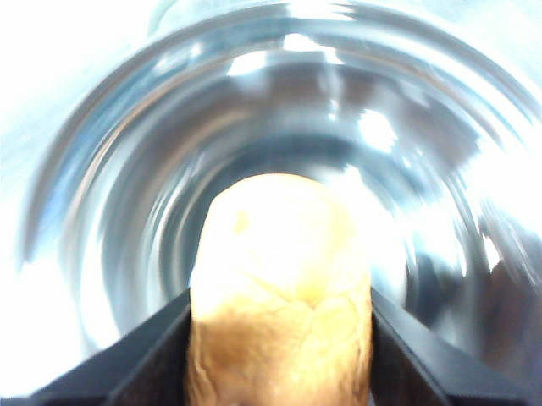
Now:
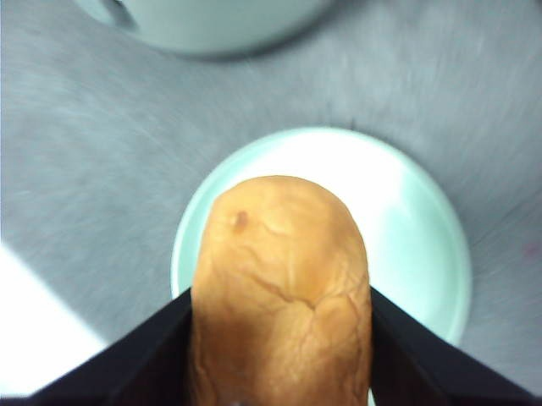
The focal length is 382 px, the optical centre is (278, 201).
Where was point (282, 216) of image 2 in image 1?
moved
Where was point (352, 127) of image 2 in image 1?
out of view
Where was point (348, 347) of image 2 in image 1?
moved
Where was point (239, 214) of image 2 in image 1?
moved
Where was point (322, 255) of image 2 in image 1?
moved
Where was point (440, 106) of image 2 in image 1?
out of view
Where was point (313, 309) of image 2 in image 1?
moved
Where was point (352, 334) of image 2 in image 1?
moved
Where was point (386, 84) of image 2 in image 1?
out of view
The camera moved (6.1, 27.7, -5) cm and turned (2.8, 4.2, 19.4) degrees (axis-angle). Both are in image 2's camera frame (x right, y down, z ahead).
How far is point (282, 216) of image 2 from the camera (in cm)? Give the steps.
Match in image 1: it moved, so can't triangulate
Estimated depth ≈ 9.2 cm
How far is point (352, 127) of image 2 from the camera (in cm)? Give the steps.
Match in image 1: out of view, so can't triangulate
Estimated depth ≈ 30.3 cm
